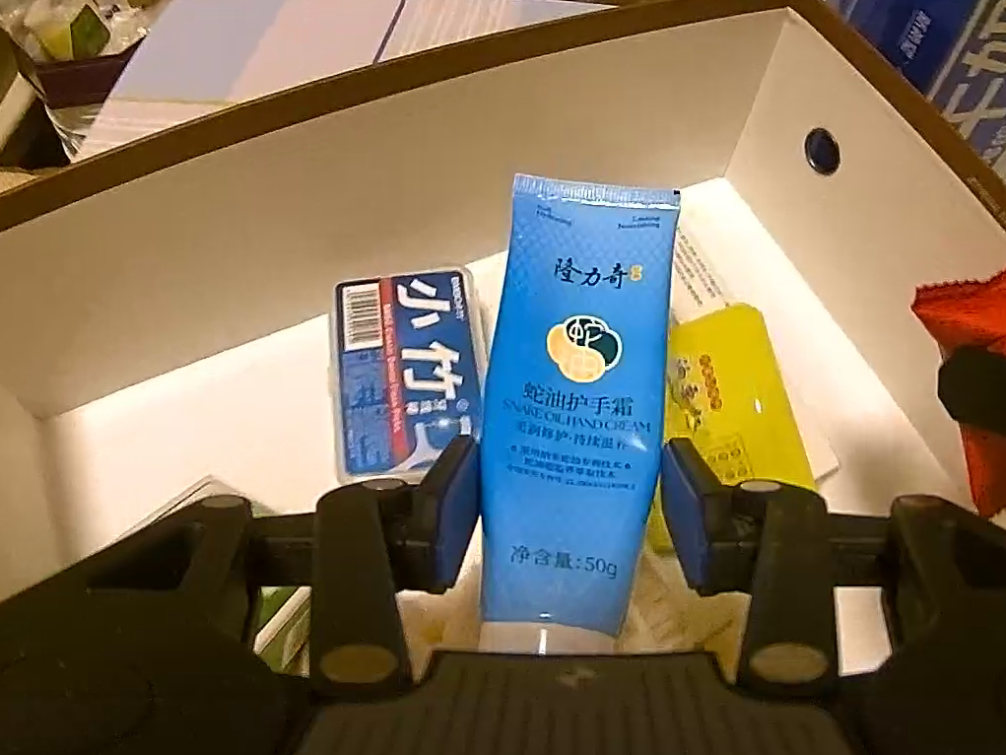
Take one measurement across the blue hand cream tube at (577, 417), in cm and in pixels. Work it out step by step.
Physical span: about 4.0 cm
Edges: (481, 411), (663, 424)
Apparent span = sqrt((663 - 481)^2 + (424 - 411)^2) = 182 px
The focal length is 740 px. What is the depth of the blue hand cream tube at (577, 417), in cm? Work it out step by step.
Distance from the camera = focal length * physical span / apparent span = 740 * 4.0 / 182 = 16.3 cm
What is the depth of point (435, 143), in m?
0.239
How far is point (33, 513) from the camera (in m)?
0.199
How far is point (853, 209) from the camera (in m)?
0.284
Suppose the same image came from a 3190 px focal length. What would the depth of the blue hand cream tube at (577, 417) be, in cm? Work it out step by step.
Distance from the camera = focal length * physical span / apparent span = 3190 * 4.0 / 182 = 70.1 cm
